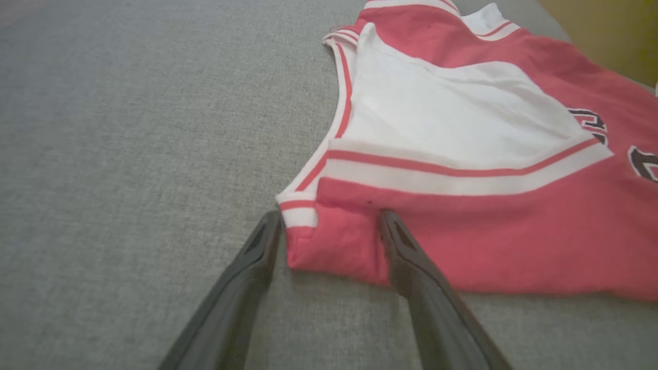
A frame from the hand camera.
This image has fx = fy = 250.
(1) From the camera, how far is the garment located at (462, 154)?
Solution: Close to 12.5 cm.
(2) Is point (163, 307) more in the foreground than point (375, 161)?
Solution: Yes.
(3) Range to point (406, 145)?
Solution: 12.2 cm, roughly.
